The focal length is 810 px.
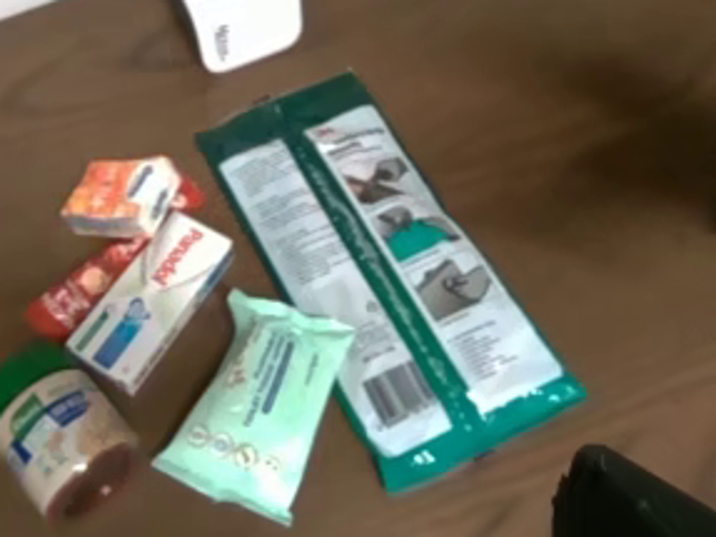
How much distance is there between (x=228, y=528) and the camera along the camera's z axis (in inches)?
19.03

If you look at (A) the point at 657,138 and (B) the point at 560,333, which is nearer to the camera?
(B) the point at 560,333

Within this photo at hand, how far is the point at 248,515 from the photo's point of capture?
487 mm

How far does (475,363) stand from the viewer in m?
0.528

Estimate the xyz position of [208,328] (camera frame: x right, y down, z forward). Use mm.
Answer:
(-102, 40, 542)

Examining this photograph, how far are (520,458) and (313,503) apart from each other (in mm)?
127

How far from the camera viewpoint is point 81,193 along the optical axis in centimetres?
54.3

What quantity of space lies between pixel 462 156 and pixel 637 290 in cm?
15.1

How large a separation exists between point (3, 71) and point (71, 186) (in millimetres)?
142

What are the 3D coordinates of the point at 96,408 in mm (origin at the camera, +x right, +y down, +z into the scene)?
(-148, 79, 445)

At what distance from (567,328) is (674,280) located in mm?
84

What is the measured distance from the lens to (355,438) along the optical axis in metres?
0.515

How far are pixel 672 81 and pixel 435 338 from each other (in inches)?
11.98

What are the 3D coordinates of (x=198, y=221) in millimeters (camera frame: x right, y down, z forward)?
(-117, -34, 580)

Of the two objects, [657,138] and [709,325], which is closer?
[709,325]

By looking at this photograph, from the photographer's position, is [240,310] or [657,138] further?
[657,138]

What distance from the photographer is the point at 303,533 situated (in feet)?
1.595

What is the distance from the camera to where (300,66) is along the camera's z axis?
65.8 centimetres

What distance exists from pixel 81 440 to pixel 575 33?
0.505 m

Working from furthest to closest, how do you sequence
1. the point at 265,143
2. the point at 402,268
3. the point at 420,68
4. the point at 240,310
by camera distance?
the point at 420,68, the point at 265,143, the point at 402,268, the point at 240,310

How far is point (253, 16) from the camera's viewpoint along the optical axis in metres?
0.620

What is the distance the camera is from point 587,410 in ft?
1.757

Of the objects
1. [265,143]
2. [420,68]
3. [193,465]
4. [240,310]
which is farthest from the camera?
[420,68]
